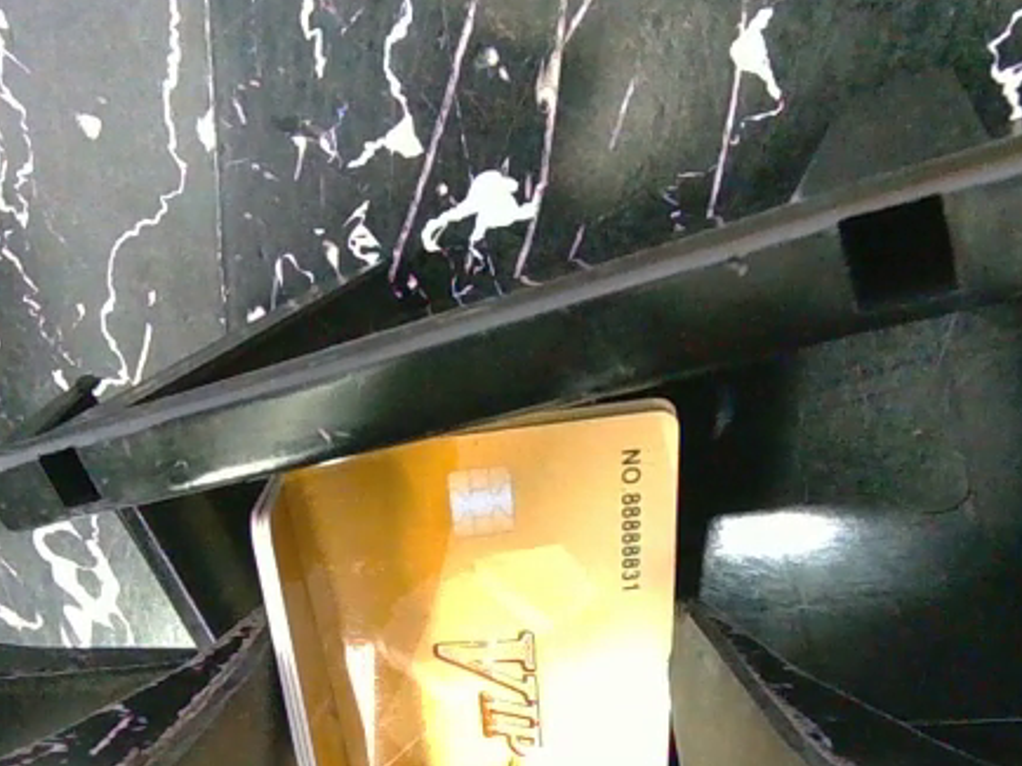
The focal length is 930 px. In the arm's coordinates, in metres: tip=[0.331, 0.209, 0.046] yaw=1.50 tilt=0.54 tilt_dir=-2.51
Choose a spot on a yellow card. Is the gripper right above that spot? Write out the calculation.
Yellow card: pixel (483, 588)
Where the gripper would land: (495, 622)
Offset right in the picture ≈ 0.003 m
Offset up in the picture ≈ 0.013 m
Picture right, in the arm's axes = (cos(yaw), sin(yaw)) = (cos(1.50), sin(1.50)) = (0.071, 0.997)
Picture up, in the arm's axes = (-sin(yaw), cos(yaw)) = (-0.997, 0.071)
Move = offset right · picture right + offset up · picture up = 0.003 · (0.071, 0.997) + 0.013 · (-0.997, 0.071) = (-0.013, 0.004) m
Goal = tip + move = (0.331, 0.209) + (-0.013, 0.004) = (0.318, 0.213) m
Distance to move = √((-0.013)² + 0.004²) = 0.014 m
Lined up (within 0.02 m)? 0.014 < 0.02, so yes
